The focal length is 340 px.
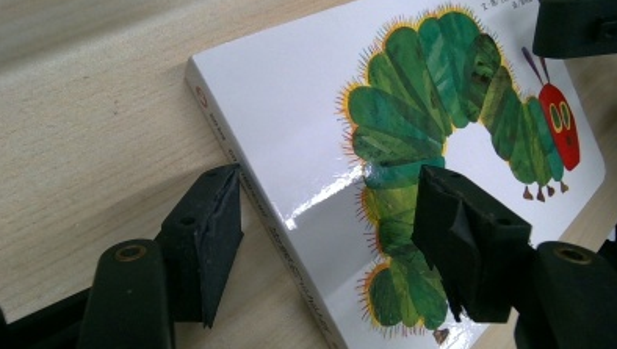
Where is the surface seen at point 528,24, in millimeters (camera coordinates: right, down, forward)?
(110, -75, 171)

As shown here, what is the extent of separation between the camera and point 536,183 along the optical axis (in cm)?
16.0

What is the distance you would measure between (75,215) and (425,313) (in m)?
0.115

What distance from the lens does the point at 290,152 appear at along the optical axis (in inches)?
4.16

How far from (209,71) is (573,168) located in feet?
0.609

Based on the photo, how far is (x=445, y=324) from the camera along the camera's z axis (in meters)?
0.121

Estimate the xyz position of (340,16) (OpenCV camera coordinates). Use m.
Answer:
(0.011, -0.056, 0.119)

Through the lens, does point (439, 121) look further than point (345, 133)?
Yes

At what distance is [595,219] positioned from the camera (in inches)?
7.51

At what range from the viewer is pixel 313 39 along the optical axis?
0.113 m

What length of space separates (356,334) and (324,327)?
1.0 centimetres

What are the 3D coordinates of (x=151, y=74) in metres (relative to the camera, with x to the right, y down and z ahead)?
(-0.047, -0.030, 0.101)

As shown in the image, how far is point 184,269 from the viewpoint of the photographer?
0.214 ft

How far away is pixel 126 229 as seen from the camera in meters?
0.093

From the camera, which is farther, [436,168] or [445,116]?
[445,116]

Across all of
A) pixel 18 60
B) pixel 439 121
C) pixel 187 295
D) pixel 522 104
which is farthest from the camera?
pixel 522 104

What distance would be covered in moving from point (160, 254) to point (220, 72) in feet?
0.188

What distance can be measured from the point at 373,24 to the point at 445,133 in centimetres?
4.9

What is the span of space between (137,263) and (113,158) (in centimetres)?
4.6

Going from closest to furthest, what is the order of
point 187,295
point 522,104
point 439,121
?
point 187,295 < point 439,121 < point 522,104

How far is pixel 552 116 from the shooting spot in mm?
172

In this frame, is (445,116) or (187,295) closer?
(187,295)

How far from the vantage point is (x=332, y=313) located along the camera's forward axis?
107 millimetres
